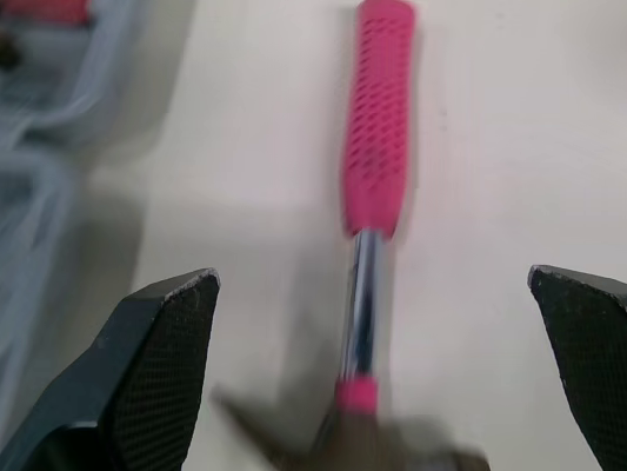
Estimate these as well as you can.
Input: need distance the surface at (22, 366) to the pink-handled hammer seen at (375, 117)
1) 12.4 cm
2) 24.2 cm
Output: 1)
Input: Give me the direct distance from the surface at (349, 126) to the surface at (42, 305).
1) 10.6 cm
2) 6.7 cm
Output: 1)
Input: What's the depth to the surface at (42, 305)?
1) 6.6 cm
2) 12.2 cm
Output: 2)
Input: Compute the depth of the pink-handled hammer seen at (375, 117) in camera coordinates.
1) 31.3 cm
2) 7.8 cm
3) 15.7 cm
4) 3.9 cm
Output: 3)
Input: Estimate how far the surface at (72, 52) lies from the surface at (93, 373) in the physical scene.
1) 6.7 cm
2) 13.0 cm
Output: 2)
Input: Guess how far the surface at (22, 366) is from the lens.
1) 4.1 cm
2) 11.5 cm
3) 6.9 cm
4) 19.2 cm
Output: 2)
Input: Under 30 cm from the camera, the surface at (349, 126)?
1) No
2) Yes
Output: 2)
